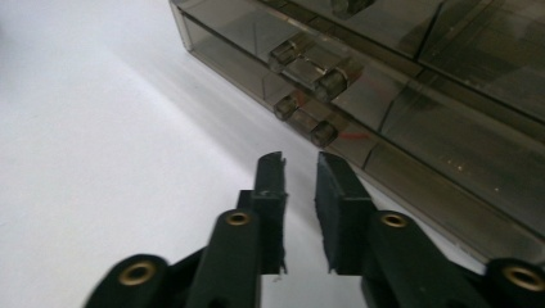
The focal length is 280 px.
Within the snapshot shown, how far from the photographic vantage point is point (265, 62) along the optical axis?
0.141m

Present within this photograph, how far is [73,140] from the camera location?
16.6 cm

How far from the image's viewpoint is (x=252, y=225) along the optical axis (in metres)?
0.065

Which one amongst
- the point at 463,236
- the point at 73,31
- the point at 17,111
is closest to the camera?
the point at 463,236

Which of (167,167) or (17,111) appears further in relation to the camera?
(17,111)

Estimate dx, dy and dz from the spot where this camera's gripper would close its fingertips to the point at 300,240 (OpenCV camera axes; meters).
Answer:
(0.004, 0.031, 0.016)

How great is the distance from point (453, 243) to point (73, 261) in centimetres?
17.3

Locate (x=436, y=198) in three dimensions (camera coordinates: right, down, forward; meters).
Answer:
(0.069, 0.018, 0.115)

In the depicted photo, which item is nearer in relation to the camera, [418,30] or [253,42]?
[418,30]

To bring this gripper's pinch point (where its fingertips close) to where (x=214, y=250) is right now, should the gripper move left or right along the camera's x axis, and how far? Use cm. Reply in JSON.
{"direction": "left", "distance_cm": 2.1}

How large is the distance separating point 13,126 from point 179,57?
11.3cm

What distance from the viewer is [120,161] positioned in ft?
0.514

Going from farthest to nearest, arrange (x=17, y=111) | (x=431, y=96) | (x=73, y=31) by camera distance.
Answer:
(x=73, y=31), (x=17, y=111), (x=431, y=96)

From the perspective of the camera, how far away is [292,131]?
16.1 cm

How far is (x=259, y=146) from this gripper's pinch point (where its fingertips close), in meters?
0.049

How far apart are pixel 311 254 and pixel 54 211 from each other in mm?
132

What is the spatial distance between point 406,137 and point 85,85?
0.203 meters

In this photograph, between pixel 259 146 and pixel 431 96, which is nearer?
pixel 431 96

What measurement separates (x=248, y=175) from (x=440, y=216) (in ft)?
0.299

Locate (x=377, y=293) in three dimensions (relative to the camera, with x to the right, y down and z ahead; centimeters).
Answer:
(2.5, 3.3, 6.6)

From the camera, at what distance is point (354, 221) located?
0.073 metres

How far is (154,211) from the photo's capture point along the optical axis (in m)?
0.140

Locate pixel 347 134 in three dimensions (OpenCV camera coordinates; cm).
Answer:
(3.6, -1.0, 13.0)

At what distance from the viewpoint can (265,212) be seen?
74mm

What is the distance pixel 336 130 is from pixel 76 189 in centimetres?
14.0

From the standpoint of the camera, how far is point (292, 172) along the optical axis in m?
0.147

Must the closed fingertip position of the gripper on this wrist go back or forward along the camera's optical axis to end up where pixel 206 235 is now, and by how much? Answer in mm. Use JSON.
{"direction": "forward", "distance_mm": 20}
